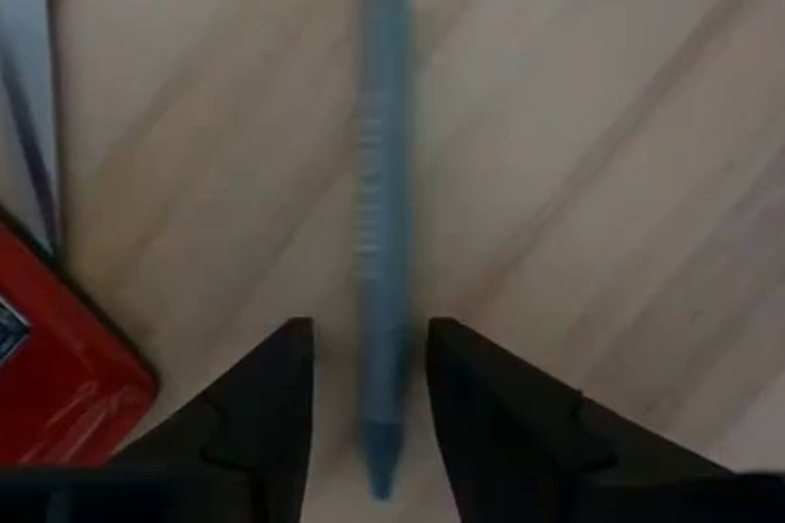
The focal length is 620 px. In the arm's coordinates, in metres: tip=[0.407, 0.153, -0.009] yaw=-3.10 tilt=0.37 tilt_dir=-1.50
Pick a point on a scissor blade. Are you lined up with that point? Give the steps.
Scissor blade: at (18, 50)
Going straight down, the gripper lands at: (382, 354)
Error right in the picture ≈ -0.061 m
Error up in the picture ≈ 0.053 m
Picture right, in the arm's axes = (cos(yaw), sin(yaw)) = (cos(-3.10), sin(-3.10)) = (-0.999, -0.042)
Picture up, in the arm's axes = (-sin(yaw), cos(yaw)) = (0.042, -0.999)
Move = error right × picture right + error up × picture up = -0.061 × (-0.999, -0.042) + 0.053 × (0.042, -0.999) = (0.063, -0.050) m
New position = tip + move = (0.407, 0.153) + (0.063, -0.050) = (0.470, 0.103) m
Distance to move = √(0.063² + (-0.050)²) = 0.080 m
Lined up (within 0.02 m)? 0.080 ≥ 0.02, so no
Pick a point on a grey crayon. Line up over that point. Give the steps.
Grey crayon: at (379, 184)
Going straight down, the gripper lands at: (382, 354)
Error right in the picture ≈ 0.000 m
Error up in the picture ≈ 0.029 m
Picture right, in the arm's axes = (cos(yaw), sin(yaw)) = (cos(-3.10), sin(-3.10)) = (-0.999, -0.042)
Picture up, in the arm's axes = (-sin(yaw), cos(yaw)) = (0.042, -0.999)
Move = error right × picture right + error up × picture up = 0.000 × (-0.999, -0.042) + 0.029 × (0.042, -0.999) = (0.001, -0.029) m
New position = tip + move = (0.407, 0.153) + (0.001, -0.029) = (0.408, 0.124) m
Distance to move = √(0.001² + (-0.029)²) = 0.029 m
Lined up already (within 0.02 m)? 0.029 ≥ 0.02, so no
